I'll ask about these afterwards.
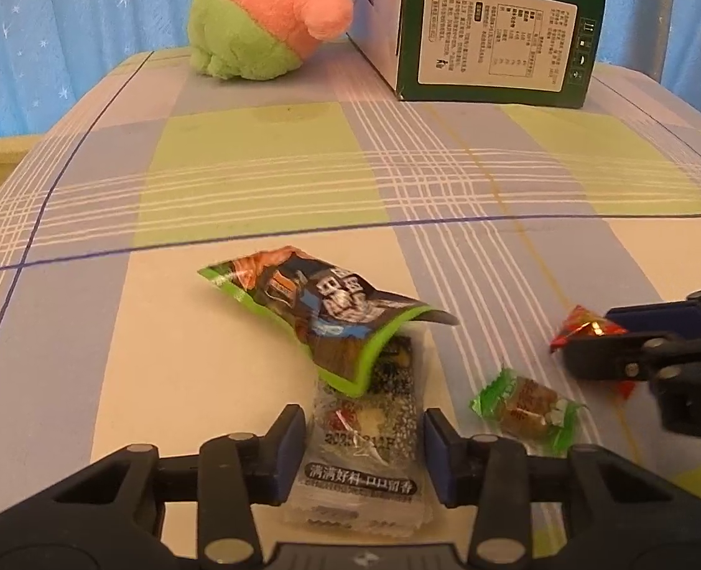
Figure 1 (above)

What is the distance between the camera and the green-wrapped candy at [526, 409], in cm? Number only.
16.3
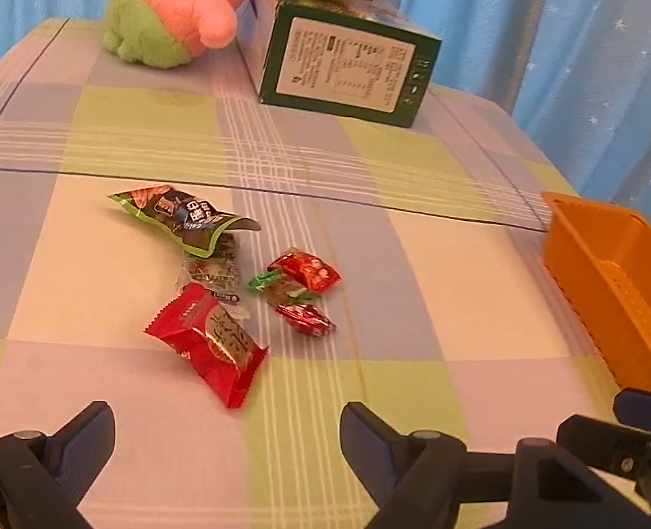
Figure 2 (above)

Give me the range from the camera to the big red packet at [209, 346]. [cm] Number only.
26.3
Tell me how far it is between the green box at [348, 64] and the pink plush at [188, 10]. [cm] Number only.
19.4
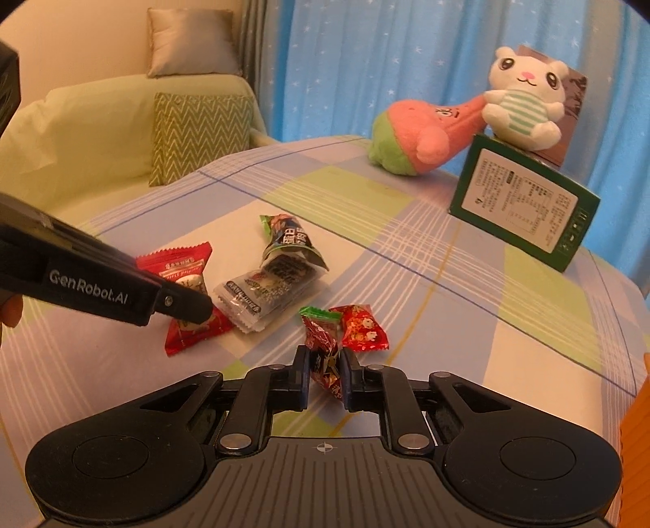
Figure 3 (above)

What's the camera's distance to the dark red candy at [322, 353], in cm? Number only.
13.6
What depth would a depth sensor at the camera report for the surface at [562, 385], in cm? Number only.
19.7
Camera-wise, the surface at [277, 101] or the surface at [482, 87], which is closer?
surface at [482, 87]
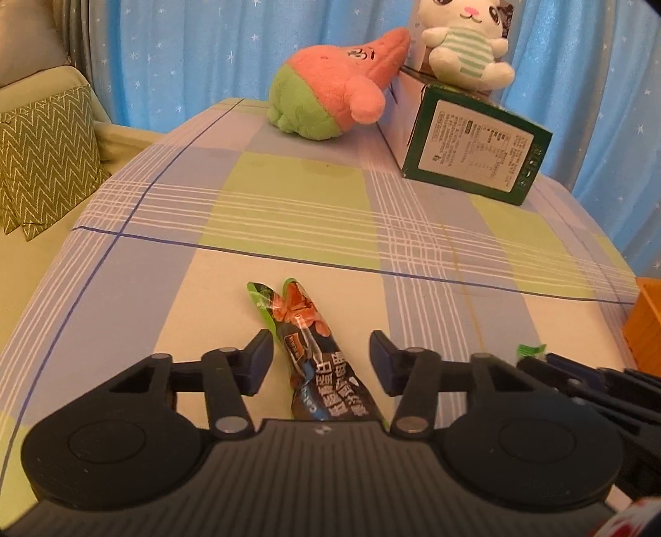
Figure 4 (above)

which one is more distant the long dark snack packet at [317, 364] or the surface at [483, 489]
long dark snack packet at [317, 364]
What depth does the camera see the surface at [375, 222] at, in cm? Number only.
28.9
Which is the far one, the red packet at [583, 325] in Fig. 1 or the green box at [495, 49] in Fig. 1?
green box
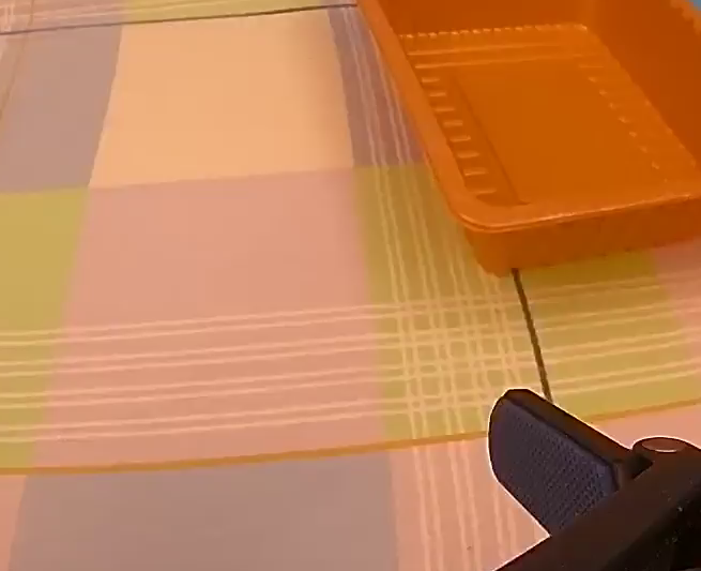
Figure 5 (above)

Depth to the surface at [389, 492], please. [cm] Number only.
31.2
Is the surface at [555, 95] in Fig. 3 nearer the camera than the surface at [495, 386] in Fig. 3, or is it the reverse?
surface at [495, 386] in Fig. 3
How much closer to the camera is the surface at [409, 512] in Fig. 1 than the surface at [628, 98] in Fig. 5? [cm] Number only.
36.5
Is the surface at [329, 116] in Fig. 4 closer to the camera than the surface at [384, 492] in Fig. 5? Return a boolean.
false
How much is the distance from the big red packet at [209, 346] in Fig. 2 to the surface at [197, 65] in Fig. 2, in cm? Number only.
46.3
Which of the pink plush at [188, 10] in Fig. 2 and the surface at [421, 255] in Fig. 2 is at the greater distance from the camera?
pink plush at [188, 10] in Fig. 2
